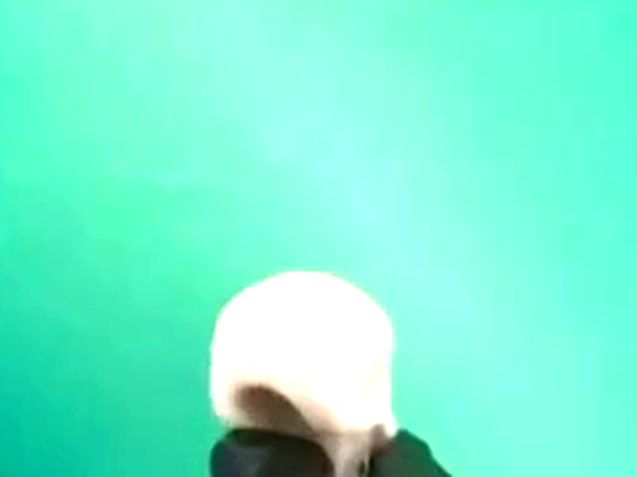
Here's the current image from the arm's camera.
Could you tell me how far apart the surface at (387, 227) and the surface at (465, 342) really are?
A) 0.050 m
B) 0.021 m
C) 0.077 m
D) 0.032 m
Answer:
D
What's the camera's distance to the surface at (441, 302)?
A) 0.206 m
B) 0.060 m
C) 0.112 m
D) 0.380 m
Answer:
A
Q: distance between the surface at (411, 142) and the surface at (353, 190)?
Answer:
0.018 m
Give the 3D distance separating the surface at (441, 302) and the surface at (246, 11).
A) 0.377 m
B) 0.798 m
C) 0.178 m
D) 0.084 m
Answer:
D
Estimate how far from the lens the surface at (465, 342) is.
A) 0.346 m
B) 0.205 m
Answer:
B
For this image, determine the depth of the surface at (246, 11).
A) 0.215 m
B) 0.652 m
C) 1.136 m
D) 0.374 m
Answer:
A
